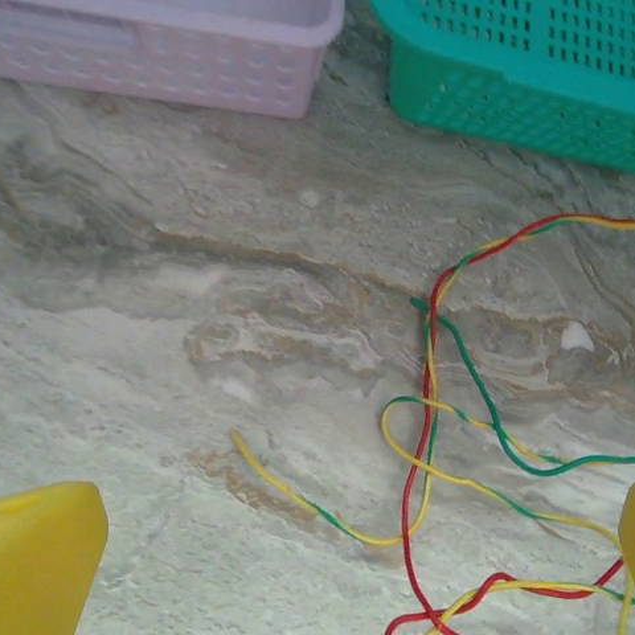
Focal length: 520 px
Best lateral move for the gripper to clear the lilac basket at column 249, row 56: right.
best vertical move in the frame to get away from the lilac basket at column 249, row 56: down
